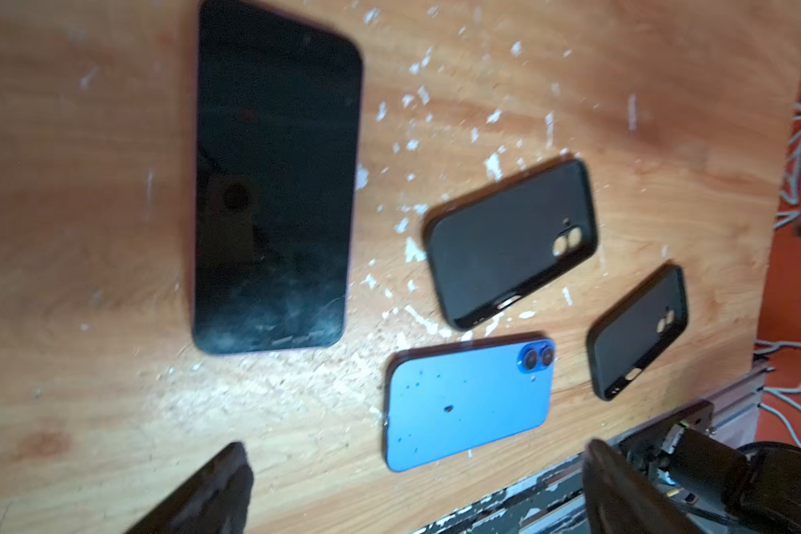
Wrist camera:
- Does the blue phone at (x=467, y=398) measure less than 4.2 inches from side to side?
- yep
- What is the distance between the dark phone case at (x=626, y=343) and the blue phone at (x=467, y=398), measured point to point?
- 7.5 inches
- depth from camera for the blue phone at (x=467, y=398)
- 9.2 inches
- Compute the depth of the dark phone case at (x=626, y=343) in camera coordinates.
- 12.7 inches
